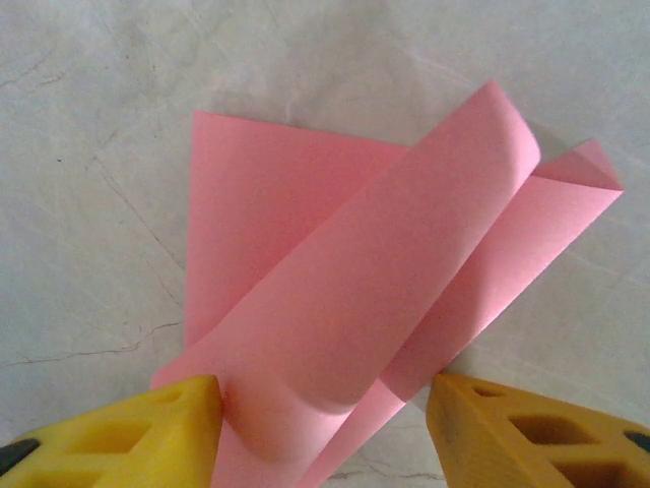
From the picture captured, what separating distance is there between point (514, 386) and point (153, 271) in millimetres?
98

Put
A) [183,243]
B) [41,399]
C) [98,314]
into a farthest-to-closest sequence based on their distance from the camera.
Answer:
[41,399], [98,314], [183,243]

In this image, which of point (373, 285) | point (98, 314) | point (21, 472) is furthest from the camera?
point (98, 314)

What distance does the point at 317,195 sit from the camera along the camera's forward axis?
89 millimetres

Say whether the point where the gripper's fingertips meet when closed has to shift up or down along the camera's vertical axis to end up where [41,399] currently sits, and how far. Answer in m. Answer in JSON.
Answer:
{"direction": "down", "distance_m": 0.025}

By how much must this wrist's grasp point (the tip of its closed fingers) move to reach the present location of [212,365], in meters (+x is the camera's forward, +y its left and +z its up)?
(0.009, 0.029, 0.004)

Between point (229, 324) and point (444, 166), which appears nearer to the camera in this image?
point (444, 166)

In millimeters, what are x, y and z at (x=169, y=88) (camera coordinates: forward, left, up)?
(98, 38, 39)

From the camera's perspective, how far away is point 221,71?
0.09m

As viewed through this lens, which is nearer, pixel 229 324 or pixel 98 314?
pixel 229 324

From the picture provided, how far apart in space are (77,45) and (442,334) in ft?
0.39

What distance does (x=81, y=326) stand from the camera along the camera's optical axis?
0.13 metres

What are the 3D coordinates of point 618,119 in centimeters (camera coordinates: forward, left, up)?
(6.7, -5.0, 2.1)

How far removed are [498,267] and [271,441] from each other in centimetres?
6.4

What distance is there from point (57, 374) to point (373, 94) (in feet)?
0.49

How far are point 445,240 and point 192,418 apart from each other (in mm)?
58

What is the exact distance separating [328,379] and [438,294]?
30 millimetres

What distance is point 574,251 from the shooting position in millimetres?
74

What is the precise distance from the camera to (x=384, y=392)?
0.303 feet

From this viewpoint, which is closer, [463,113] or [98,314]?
[463,113]

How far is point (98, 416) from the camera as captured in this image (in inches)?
2.80

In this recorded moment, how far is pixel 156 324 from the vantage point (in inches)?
4.74

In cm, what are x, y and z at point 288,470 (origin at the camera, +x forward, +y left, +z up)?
(9.5, 0.8, -5.4)

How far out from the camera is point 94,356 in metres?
0.14

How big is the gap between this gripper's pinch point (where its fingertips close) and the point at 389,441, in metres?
0.02

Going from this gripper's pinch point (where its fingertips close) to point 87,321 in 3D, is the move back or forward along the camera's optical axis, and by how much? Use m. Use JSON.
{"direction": "forward", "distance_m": 0.040}

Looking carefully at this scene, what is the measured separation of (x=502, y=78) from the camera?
72mm
